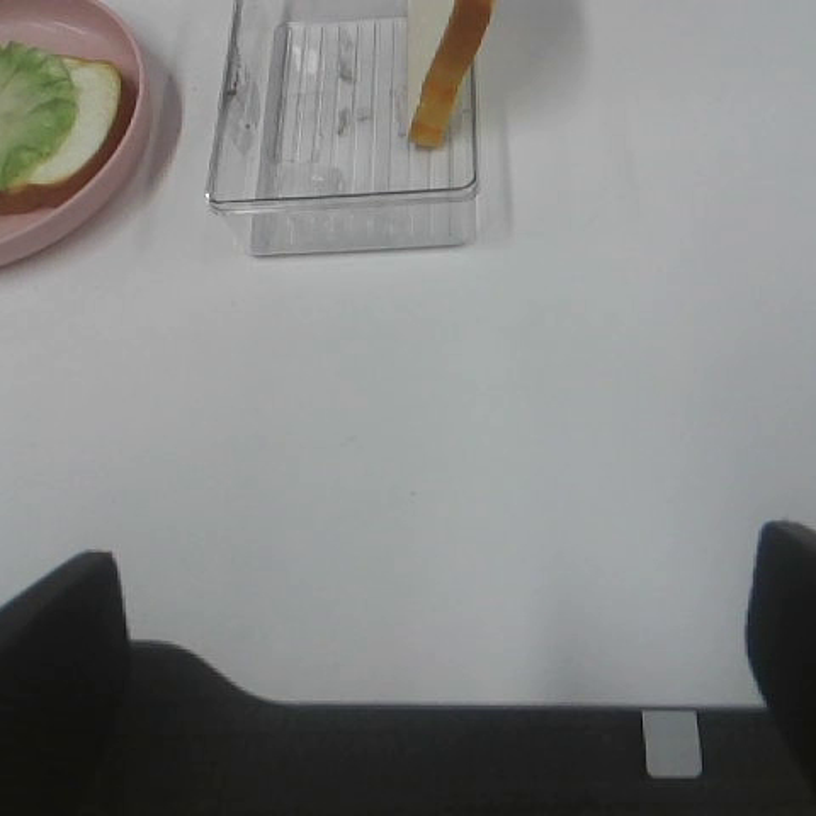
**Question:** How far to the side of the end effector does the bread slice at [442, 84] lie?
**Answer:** 0.7 inches to the right.

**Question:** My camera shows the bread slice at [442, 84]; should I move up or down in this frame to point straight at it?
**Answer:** Up.

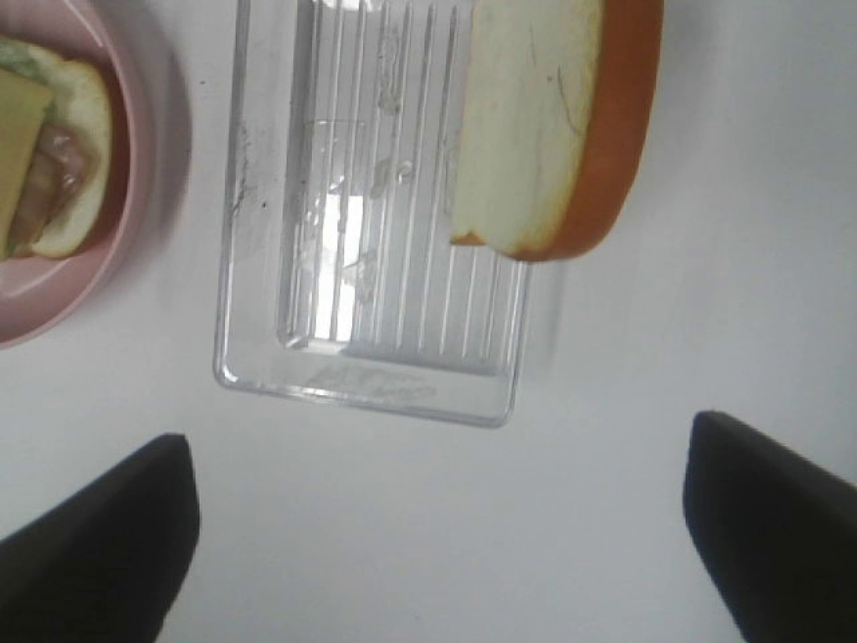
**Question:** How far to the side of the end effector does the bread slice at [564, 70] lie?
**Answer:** 1.7 inches to the right.

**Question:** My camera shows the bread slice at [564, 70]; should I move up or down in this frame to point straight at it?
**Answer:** Up.

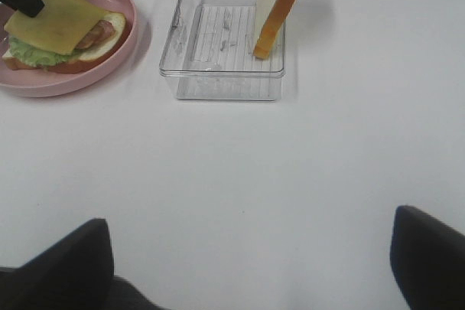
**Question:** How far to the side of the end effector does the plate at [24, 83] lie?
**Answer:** 9.8 inches to the left.

